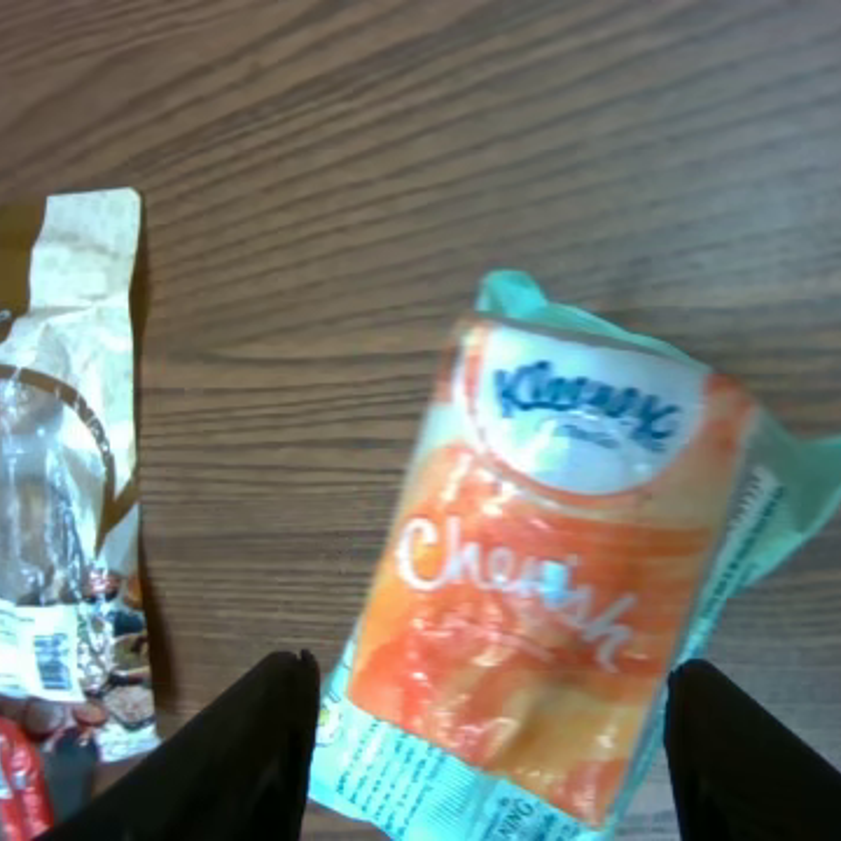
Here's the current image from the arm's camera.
- To get the teal packet near (x=613, y=494) sliding away from the beige snack pouch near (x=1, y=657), which side of it do I hit, right or left, camera view?
- left
- With y measured upward from the image's bottom edge, is the y of the teal packet near (x=613, y=494) greater than the y of the beige snack pouch?
- yes
- If the teal packet near (x=613, y=494) slid into the beige snack pouch, which way would the beige snack pouch get knocked from the camera's view, left or right?
- left
